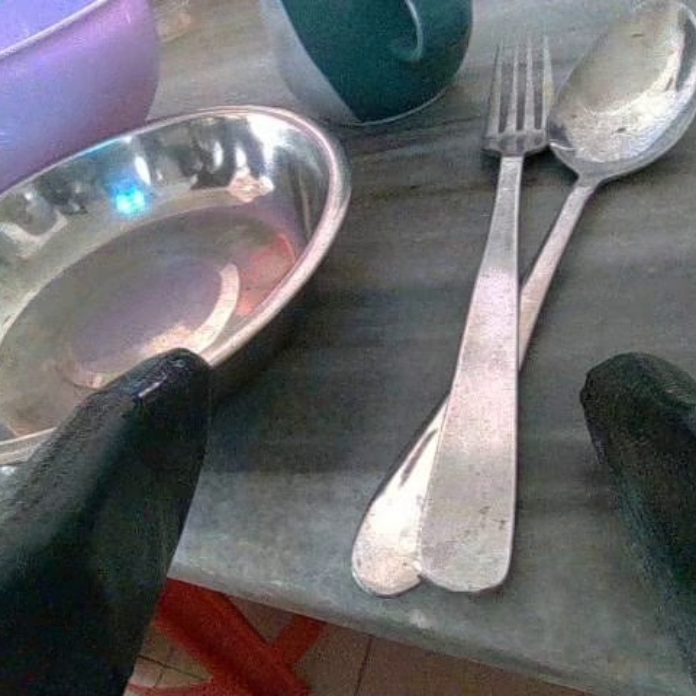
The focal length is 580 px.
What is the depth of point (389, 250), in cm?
16.1
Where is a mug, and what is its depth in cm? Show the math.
Location: (367, 61)
Edges: (277, 62), (461, 62)
Apparent span = 461 - 277 = 184 px
Physical span ≈ 6.6 cm
Depth = focal length · physical span / apparent span = 580 · 6.6 / 184 = 20.8 cm
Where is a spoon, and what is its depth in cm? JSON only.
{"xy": [628, 102], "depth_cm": 16.7}
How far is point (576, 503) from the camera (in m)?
0.10
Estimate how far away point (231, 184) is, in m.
0.19
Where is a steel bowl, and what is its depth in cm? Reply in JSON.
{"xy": [180, 232], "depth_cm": 19.6}
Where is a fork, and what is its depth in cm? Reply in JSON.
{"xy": [466, 522], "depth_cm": 10.3}
